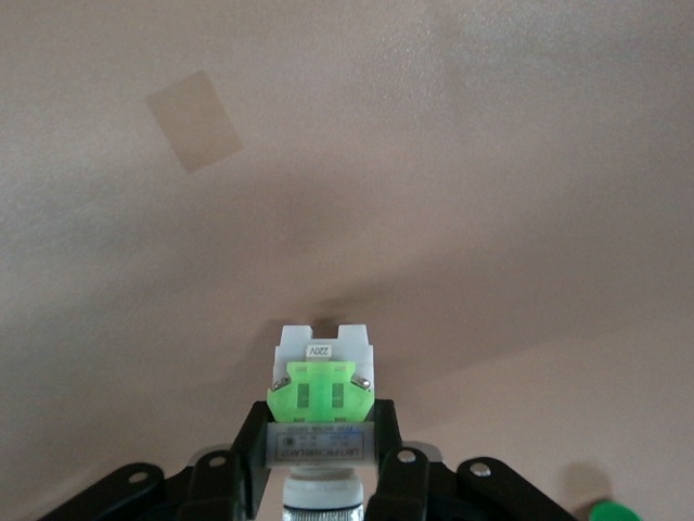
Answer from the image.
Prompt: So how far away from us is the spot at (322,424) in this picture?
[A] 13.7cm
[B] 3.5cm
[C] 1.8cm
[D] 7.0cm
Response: A

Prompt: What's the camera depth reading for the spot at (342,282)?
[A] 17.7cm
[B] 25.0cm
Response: A

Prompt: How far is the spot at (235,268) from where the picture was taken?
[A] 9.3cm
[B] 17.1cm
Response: B

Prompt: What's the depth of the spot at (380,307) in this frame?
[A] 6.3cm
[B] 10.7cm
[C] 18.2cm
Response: C

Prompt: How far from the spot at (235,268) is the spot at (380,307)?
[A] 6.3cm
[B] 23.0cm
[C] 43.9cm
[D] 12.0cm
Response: A

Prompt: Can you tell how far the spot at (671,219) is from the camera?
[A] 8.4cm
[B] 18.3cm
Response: B

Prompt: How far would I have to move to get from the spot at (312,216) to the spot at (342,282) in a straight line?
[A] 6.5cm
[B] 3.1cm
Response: B

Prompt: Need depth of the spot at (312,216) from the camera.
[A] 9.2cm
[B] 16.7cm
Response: B

